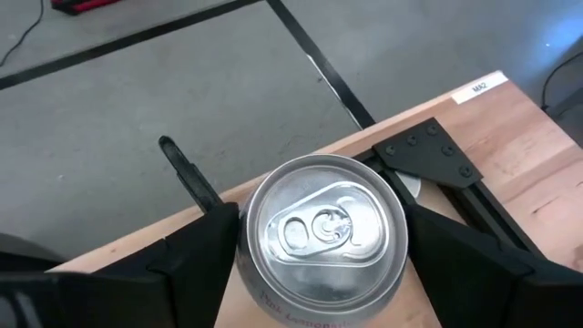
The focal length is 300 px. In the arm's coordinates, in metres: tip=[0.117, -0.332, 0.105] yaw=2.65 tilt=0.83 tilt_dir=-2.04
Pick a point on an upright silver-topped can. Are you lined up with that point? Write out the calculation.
Upright silver-topped can: at (324, 227)
Going straight down, the gripper lands at: (323, 216)
Offset right in the image ≈ 0.000 m
Offset up in the image ≈ -0.007 m
Image right, in the arm's axes = (cos(yaw), sin(yaw)) = (cos(2.65), sin(2.65)) = (-0.882, 0.472)
Image up, in the arm's axes = (-sin(yaw), cos(yaw)) = (-0.472, -0.882)
Move = offset right × image right + offset up × image up = 0.000 × (-0.882, 0.472) + (-0.007) × (-0.472, -0.882) = (0.003, 0.006) m
Target = tip + move = (0.117, -0.332) + (0.003, 0.006) = (0.120, -0.326) m
Distance to move = √(0.003² + 0.006²) = 0.007 m
Lined up (within 0.02 m)? 0.007 < 0.02, so yes
